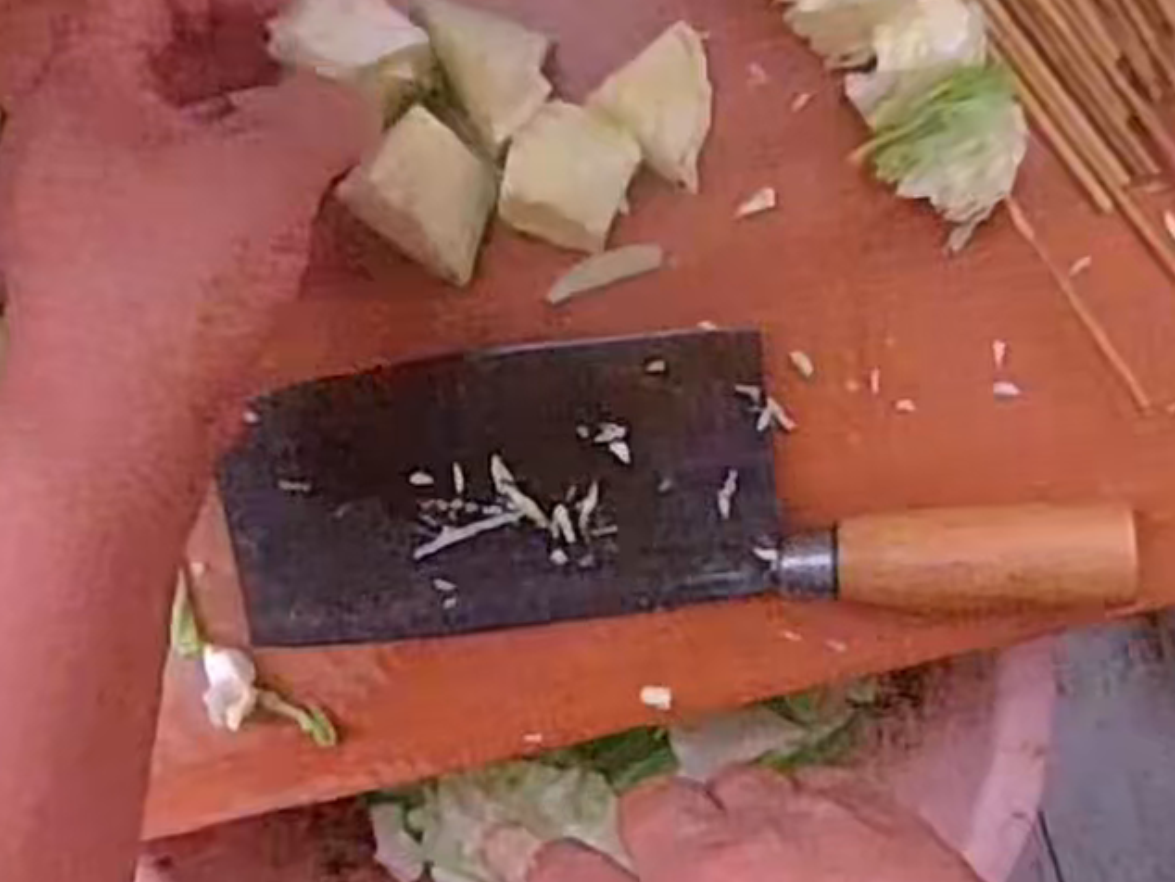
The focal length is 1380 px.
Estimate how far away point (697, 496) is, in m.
0.390
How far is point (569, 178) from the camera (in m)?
0.385
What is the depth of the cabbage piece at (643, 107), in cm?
39.2
